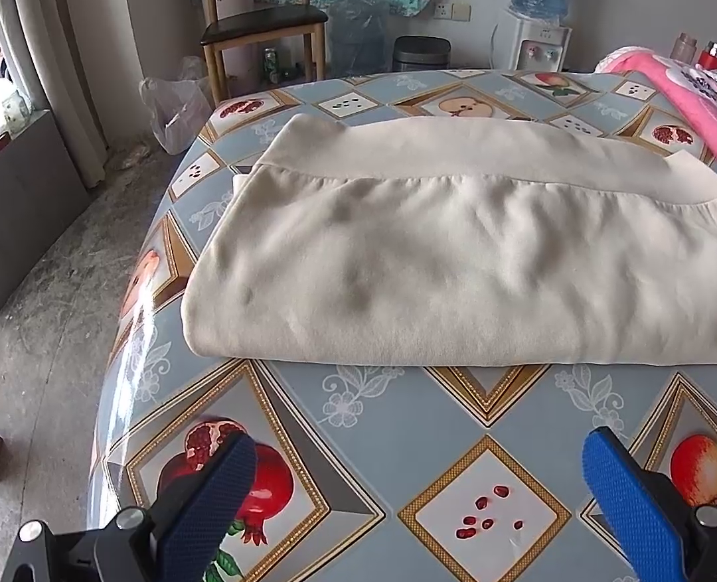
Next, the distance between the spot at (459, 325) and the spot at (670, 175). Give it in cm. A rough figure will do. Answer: 33
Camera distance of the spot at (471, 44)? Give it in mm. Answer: 1666
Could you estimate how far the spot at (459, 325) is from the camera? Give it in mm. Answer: 225
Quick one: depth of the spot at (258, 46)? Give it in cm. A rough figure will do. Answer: 157
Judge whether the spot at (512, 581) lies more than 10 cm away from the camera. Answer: yes
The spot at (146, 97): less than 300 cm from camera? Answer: yes
